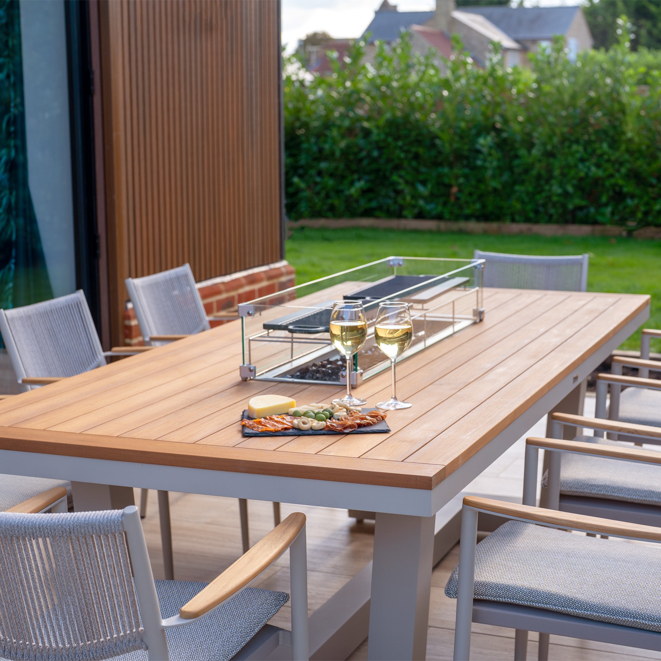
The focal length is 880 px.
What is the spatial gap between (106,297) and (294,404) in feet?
8.63

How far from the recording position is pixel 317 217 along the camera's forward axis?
1150cm

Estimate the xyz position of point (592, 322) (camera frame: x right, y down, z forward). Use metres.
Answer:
(0.93, -0.03, 3.11)

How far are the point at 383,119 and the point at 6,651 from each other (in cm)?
991

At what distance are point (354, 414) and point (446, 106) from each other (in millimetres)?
9161

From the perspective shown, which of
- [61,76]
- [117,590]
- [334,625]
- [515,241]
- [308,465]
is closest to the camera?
[117,590]

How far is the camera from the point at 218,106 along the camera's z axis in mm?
5199

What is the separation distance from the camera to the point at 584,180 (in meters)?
9.89

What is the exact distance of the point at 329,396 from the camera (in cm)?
216

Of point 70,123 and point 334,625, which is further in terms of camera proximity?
point 70,123

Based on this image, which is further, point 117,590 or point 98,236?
point 98,236

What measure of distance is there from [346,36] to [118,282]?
34853 millimetres

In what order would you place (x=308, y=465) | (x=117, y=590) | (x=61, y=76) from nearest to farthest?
(x=117, y=590) < (x=308, y=465) < (x=61, y=76)

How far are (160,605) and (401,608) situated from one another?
1.56ft

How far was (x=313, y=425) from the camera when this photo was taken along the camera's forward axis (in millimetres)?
1851

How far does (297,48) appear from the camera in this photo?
11969mm

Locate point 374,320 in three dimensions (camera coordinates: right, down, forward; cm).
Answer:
(11, -3, 219)

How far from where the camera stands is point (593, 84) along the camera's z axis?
9781 millimetres

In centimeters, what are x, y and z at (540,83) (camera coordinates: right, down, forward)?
(240, -282, 1004)

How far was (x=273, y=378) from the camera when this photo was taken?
233 centimetres

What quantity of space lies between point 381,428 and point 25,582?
31.4 inches

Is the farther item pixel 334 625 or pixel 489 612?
pixel 334 625

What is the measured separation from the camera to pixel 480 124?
10297 mm
